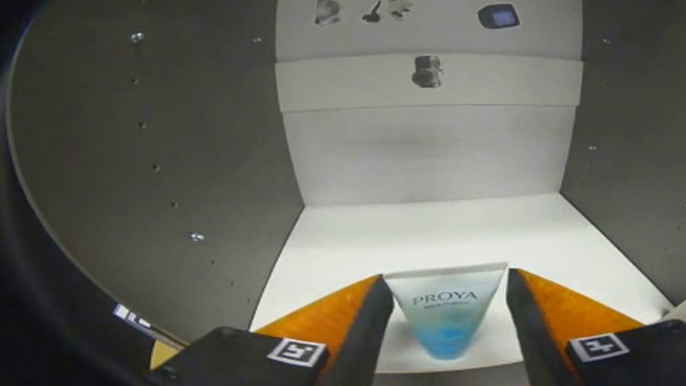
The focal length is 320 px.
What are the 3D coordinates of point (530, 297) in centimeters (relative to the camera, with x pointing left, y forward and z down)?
(-7.3, 10.9, 5.2)

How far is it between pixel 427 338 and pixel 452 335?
0.055ft

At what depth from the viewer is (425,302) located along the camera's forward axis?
14.8cm

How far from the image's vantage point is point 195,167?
0.227 metres

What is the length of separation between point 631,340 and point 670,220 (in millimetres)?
217

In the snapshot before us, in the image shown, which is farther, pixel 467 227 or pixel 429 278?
pixel 467 227

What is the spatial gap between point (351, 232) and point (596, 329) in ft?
1.040

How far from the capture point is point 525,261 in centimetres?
27.7

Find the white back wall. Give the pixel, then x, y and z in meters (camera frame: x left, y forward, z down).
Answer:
(431, 149), at (-0.109, 0.386, -0.063)

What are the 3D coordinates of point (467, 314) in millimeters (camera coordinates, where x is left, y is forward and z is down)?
(-61, 150, 76)

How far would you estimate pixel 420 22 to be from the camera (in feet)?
1.029

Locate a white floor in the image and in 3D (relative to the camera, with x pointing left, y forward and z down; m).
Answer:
[440, 232], at (-0.110, 0.352, 0.053)

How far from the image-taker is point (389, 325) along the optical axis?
24.6 cm

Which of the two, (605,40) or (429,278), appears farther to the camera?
(605,40)

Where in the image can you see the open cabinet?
[157, 129]

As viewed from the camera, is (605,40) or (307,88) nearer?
(605,40)

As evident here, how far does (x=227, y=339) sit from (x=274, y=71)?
344 mm

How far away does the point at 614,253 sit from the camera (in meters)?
0.242

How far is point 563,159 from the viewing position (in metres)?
0.357

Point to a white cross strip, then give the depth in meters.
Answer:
[499,82], 0.327 meters

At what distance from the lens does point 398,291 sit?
0.148 m
